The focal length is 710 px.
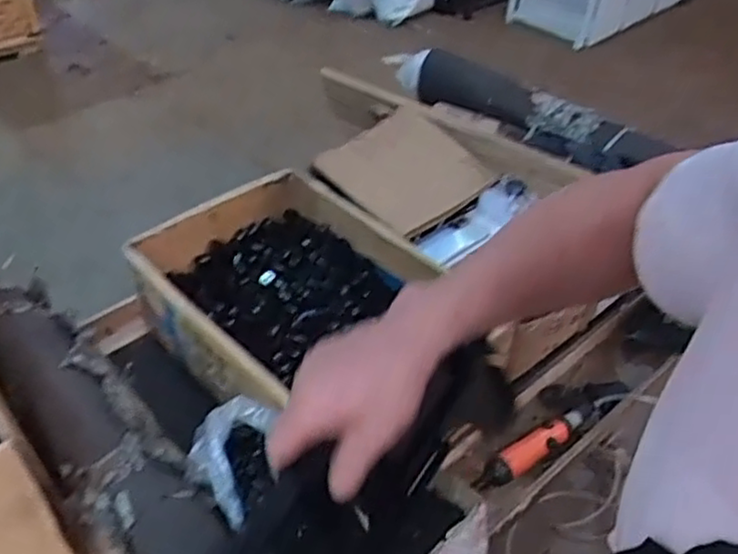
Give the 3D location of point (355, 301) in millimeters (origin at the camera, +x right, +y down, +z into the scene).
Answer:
(-22, 41, 1206)

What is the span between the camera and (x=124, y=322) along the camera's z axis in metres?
1.246

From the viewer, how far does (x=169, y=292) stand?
1.030 metres

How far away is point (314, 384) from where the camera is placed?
52.6cm

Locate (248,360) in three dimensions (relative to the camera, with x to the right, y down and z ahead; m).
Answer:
(-0.162, 0.112, 0.956)

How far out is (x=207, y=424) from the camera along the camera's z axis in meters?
0.872

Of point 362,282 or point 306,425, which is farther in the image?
point 362,282

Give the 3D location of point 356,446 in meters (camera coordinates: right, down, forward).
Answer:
(-0.009, 0.122, 0.513)

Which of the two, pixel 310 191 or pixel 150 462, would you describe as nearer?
pixel 150 462

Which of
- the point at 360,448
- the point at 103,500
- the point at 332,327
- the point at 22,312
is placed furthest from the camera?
the point at 332,327

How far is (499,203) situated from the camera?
133.5cm

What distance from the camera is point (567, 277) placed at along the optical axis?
52.7 cm

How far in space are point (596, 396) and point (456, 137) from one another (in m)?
0.574

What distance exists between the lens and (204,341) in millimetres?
1005

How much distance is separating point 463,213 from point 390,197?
0.142 metres

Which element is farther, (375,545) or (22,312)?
(22,312)

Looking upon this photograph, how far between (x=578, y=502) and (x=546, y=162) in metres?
0.815

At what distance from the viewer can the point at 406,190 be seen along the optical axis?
4.458ft

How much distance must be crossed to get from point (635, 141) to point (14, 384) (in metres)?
1.083

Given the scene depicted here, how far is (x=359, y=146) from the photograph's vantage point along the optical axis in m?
1.343

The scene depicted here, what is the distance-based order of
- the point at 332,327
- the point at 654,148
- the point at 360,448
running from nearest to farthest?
the point at 360,448 → the point at 332,327 → the point at 654,148

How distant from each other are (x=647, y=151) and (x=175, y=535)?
1.026m

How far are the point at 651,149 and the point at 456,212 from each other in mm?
373
